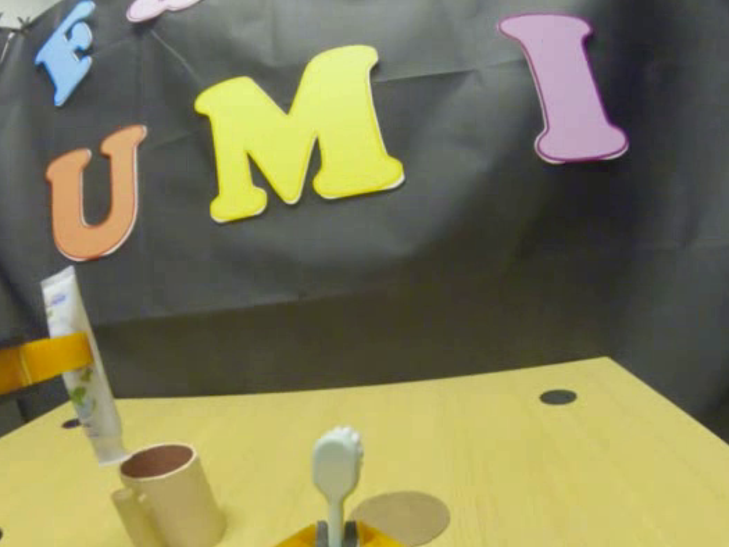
Please tell me whether pixel [354, 136] or pixel [706, 469] is farther from the camera.
Answer: pixel [354, 136]
Please tell me whether pixel [79, 504] or pixel [199, 208] is farther from the camera.
Answer: pixel [199, 208]
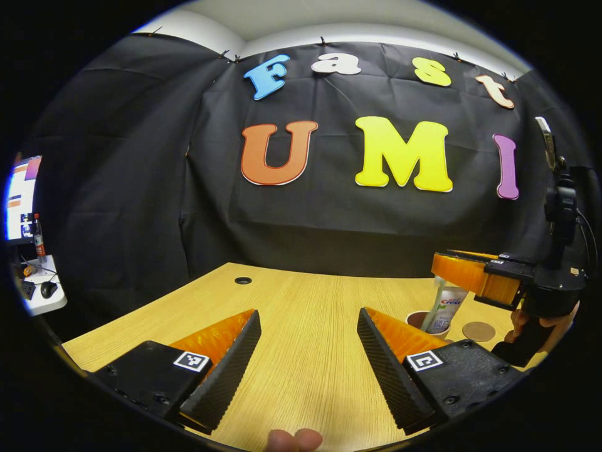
Please tell me whether pixel [393, 294] or pixel [248, 225] is farther from the camera.
Answer: pixel [248, 225]
Please tell me whether pixel [271, 338] or pixel [202, 125] is farther from the camera.
Answer: pixel [202, 125]
